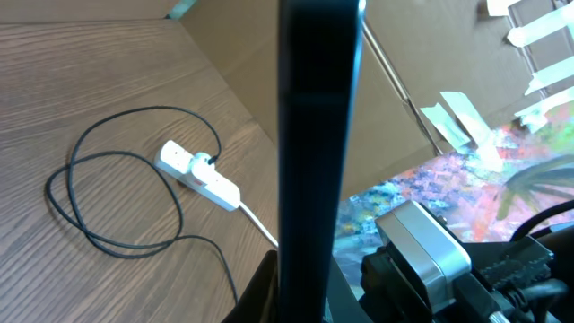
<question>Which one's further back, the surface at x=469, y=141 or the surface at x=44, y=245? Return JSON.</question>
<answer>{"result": "surface at x=469, y=141"}</answer>
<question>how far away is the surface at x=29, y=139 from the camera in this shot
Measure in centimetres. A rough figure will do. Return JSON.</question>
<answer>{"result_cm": 39}</answer>
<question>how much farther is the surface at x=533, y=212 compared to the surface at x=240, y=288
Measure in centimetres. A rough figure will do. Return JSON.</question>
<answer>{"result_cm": 40}</answer>
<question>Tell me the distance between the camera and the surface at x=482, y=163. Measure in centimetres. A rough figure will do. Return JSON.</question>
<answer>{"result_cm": 93}</answer>
